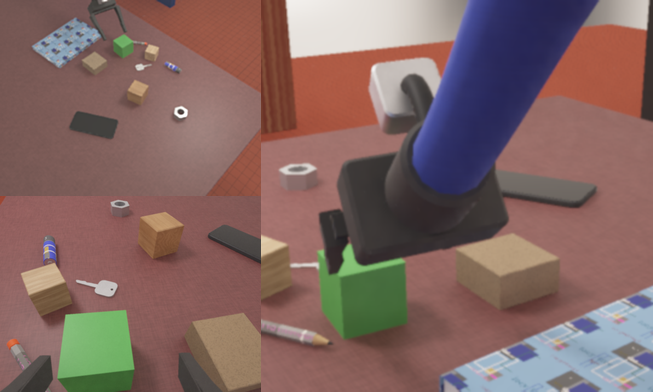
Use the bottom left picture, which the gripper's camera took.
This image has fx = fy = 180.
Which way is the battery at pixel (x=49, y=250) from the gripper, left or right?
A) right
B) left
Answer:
B
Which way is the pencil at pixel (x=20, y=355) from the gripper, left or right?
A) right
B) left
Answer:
B
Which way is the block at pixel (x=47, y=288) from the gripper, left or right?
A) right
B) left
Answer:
B
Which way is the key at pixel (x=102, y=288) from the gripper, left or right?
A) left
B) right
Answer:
A
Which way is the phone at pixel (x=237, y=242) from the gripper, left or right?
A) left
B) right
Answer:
B
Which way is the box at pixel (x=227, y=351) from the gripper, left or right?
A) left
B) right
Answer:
B
